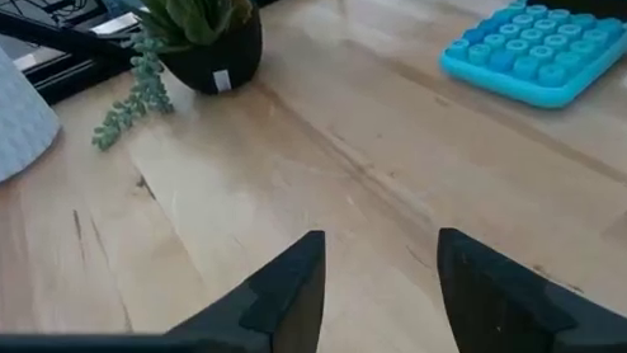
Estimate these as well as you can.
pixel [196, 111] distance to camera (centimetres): 38.3
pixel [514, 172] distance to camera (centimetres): 24.6
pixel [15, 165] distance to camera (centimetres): 36.5
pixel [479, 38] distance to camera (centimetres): 31.7
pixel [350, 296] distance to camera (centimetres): 21.4
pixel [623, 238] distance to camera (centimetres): 19.7
